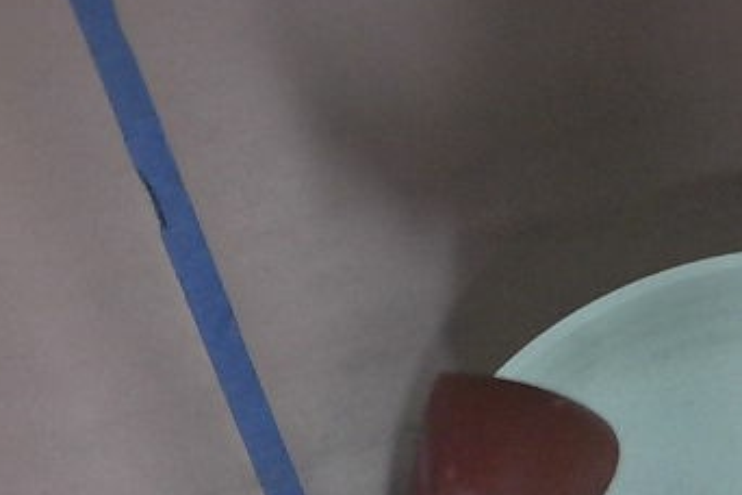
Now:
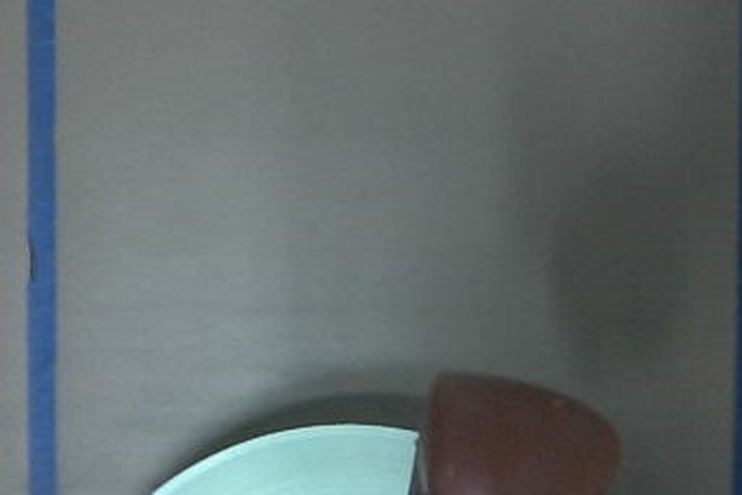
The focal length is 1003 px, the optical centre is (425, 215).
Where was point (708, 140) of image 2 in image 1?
out of view
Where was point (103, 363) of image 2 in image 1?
[296, 301]
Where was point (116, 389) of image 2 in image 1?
[324, 328]
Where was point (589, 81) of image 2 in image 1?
out of view
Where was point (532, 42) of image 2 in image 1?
out of view
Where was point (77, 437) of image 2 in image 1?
[296, 402]
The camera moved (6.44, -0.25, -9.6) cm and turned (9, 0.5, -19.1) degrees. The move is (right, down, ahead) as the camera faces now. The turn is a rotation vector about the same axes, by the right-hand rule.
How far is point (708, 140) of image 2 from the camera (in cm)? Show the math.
In image 1: out of view, so can't triangulate
Estimated depth: about 33.9 cm
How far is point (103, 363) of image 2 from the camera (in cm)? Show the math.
In image 1: (296, 301)
Lens distortion: small
With the camera's turn undone = (296, 301) rotated by (-9, -0.5, 19.1) degrees = (236, 410)
Disparity in x = 236 - 103 = 133 px
Pixels from centre = 236 - 425 = -189 px
Depth = (focal length * move right - pixels from centre * move ahead) / disparity = (1003 * 6.44 - (-189) * (-9.6)) / 133 = (6459.32 - 1814.4) / 133 = 4644.92 / 133 = 34.9 cm
